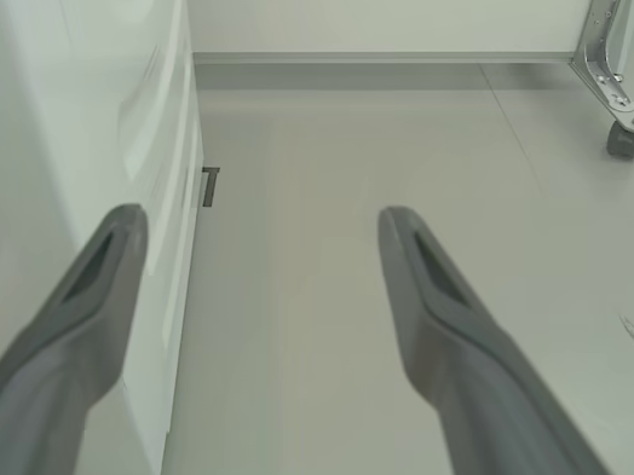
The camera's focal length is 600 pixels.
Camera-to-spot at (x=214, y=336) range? Roughly 60.8 centimeters
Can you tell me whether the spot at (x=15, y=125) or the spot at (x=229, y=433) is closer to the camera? The spot at (x=15, y=125)
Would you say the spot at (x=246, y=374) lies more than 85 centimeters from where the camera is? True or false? False
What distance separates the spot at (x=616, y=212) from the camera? Roughly 78.2 centimeters
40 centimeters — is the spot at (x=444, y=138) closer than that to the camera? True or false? False
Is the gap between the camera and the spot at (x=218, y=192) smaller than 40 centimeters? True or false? False
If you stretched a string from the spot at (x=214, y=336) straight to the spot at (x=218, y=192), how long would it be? Roughly 22.4 centimeters
